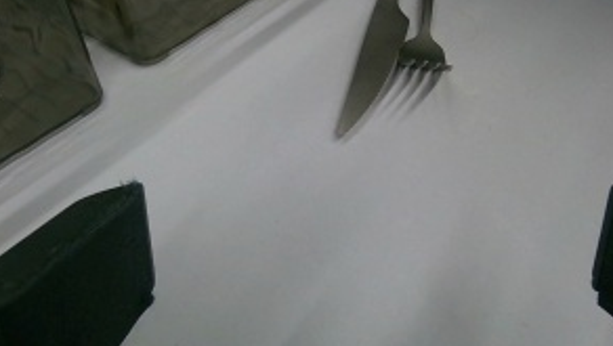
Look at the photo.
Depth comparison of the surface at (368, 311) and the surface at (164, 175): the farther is the surface at (164, 175).
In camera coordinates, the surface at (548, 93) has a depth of 21.9 cm.
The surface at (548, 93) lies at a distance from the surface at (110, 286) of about 21.7 cm.
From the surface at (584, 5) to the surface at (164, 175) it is 27.1 cm.
